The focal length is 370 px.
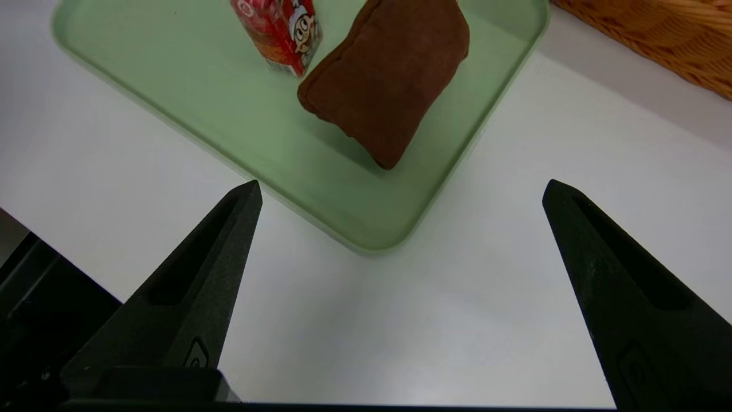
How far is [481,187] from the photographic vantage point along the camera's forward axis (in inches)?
11.72

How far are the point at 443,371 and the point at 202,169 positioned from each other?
0.828 ft

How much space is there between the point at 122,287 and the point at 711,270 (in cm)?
46.0

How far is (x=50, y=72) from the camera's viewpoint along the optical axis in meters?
0.334

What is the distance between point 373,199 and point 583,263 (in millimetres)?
212

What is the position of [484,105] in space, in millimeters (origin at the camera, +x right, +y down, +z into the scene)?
(96, -86, 308)

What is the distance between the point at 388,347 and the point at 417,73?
0.200 metres

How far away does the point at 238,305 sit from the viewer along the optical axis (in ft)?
0.957

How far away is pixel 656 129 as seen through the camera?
29.9 cm

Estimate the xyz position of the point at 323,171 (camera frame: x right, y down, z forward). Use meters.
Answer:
(-0.037, -0.030, 0.305)

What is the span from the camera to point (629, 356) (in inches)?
3.00

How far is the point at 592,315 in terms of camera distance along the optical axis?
3.54 inches

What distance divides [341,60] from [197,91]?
14.3cm

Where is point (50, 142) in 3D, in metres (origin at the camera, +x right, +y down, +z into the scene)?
(-0.280, -0.058, 0.323)

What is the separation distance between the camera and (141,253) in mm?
302

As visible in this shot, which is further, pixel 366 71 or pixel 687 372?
pixel 366 71

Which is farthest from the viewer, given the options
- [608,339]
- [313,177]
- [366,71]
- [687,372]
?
[313,177]

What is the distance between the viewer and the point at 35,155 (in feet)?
1.054

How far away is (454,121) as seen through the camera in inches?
12.07

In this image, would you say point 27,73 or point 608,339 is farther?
point 27,73

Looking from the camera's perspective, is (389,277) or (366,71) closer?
(366,71)

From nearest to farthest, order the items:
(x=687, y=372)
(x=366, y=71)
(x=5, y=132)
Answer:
(x=687, y=372), (x=366, y=71), (x=5, y=132)

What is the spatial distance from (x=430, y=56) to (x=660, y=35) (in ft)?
0.592
